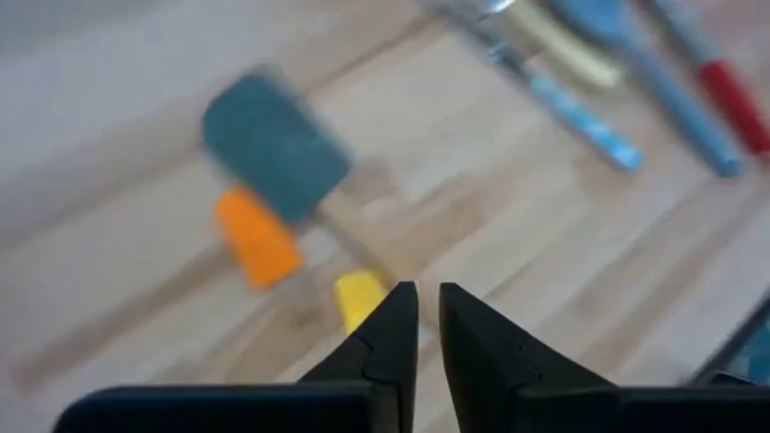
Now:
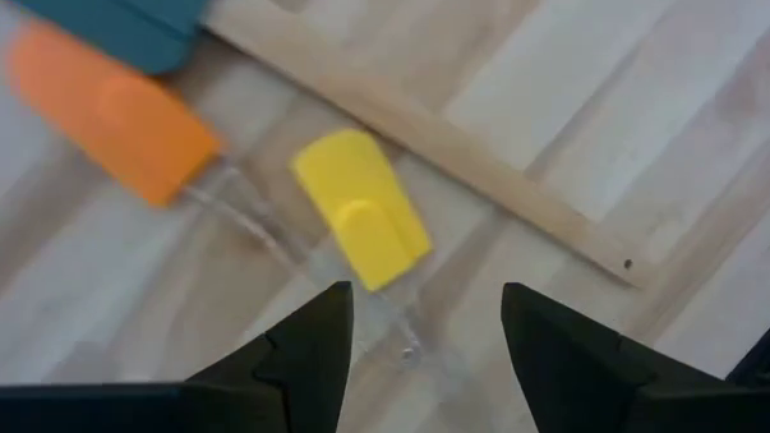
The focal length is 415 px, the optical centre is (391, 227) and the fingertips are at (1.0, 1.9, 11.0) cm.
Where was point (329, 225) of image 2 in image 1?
[344, 321]
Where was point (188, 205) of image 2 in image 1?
[271, 292]
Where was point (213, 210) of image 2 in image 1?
[285, 297]
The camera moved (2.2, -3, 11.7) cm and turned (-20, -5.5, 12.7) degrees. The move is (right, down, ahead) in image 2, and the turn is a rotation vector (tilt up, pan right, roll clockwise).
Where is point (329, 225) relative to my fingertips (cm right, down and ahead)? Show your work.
Match in image 1: (344, 321)
Lens distortion: small
With the camera's turn undone = (344, 321) rotated by (20, 5.5, -12.7) degrees = (390, 179)
Parallax in x = 390 - 329 = 61 px
Pixels from centre = 390 - 391 = -1 px
Depth = (focal length * move right - pixels from centre * move ahead) / parallax = (415 * 2.2 - (-1) * 11.7) / 61 = (913 - (-11.7)) / 61 = 924.7 / 61 = 15.2 cm
Right of the camera = (x - centre x) * depth / focal length = (329 - 391) * 15.2 / 415 = -2.3 cm
Down from the camera = (y - centre y) * depth / focal length = (225 - 227) * 15.2 / 415 = -0.1 cm
Offset = (right, down, depth) - fingertips = (-2.3, -0.1, 15.2) - (1.0, 1.9, 11.0) = (-3.3, -2.0, 4.2) cm
Would the fingertips close on that exact spot? no
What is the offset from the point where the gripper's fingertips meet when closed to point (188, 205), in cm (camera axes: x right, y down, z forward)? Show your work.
Match in image 1: (271, 292)
Lens distortion: small
With the camera's turn undone = (271, 292) rotated by (20, 5.5, -12.7) degrees = (314, 167)
Parallax in x = 314 - 188 = 126 px
Pixels from centre = 314 - 391 = -77 px
Depth = (focal length * move right - pixels from centre * move ahead) / parallax = (415 * 2.2 - (-77) * 11.7) / 126 = (913 - (-900.9)) / 126 = 1813.9 / 126 = 14.4 cm
Right of the camera = (x - centre x) * depth / focal length = (188 - 391) * 14.4 / 415 = -7.0 cm
Down from the camera = (y - centre y) * depth / focal length = (205 - 227) * 14.4 / 415 = -0.8 cm
Offset = (right, down, depth) - fingertips = (-7.0, -0.8, 14.4) - (1.0, 1.9, 11.0) = (-8.0, -2.7, 3.4) cm
Would the fingertips close on that exact spot? no
